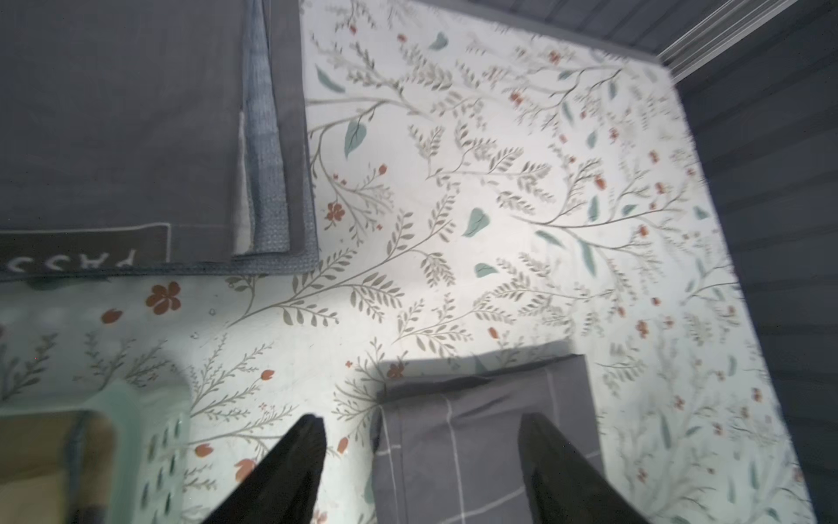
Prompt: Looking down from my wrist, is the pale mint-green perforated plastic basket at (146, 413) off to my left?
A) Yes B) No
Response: A

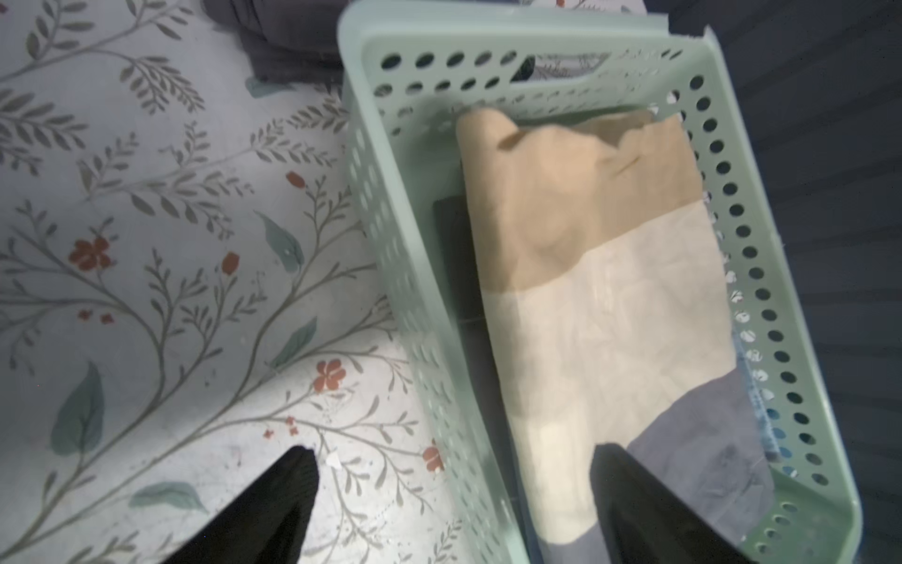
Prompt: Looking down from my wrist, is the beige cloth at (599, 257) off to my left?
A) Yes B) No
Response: B

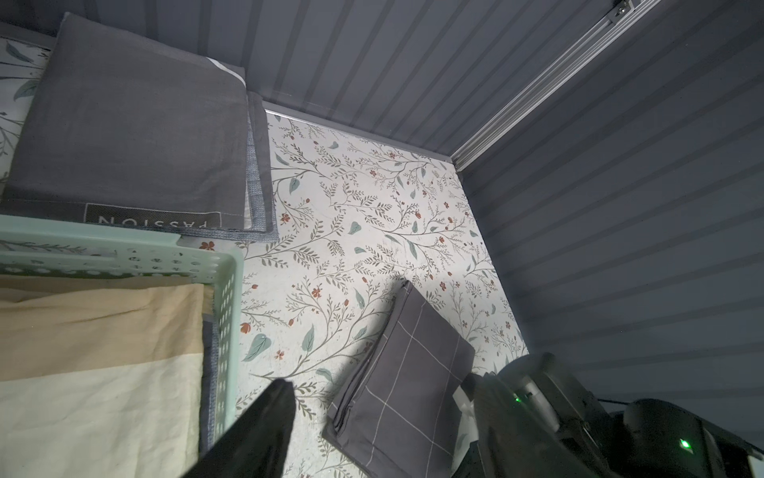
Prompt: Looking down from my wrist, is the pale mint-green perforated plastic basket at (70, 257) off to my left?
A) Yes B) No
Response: A

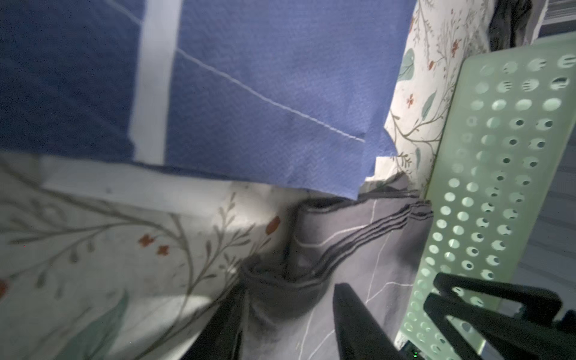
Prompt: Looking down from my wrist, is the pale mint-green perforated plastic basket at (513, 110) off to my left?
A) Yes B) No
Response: B

